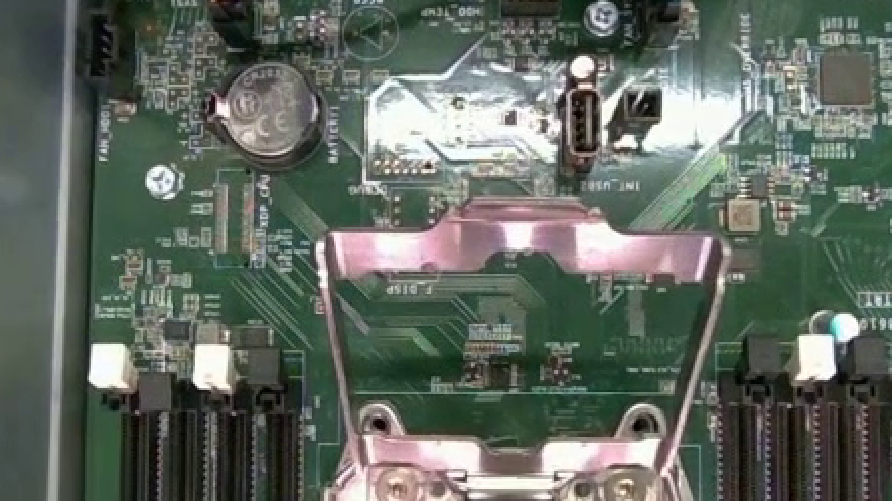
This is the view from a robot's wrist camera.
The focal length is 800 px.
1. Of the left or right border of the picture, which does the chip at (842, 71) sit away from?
left
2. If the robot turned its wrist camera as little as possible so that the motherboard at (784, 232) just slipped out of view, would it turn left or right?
left
